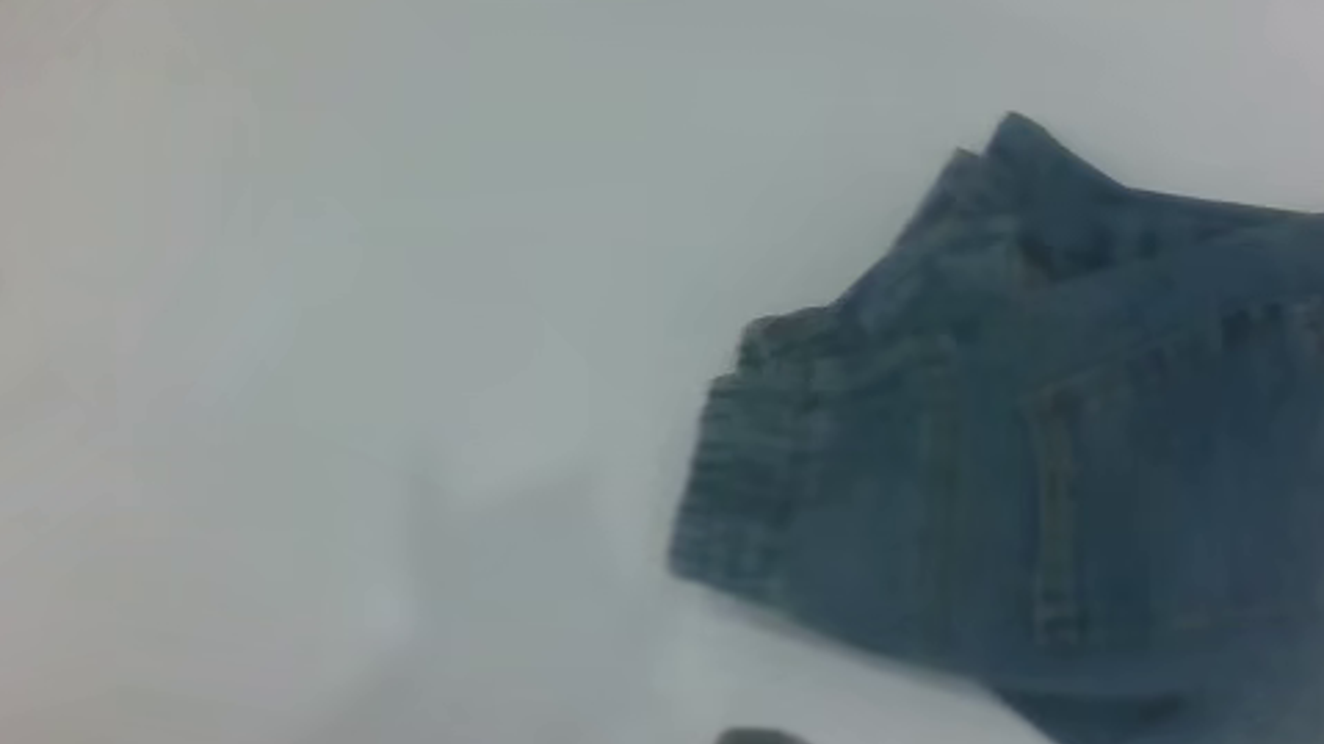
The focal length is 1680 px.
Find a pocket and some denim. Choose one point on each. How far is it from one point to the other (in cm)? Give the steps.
Pocket: pixel (1220, 463), depth ~ 61.3 cm
Denim: pixel (1079, 460), depth ~ 64.0 cm
Gap across the image ~ 4.4 cm
Depth gap = 64.0 - 61.3 = 2.7 cm
Straight-line distance = sqrt(gap across the image**2 + depth gap**2) = sqrt(4.4**2 + 2.7**2) = 5.2 cm
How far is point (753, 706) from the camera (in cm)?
68.5
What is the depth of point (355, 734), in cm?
74.3
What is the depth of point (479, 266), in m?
0.843
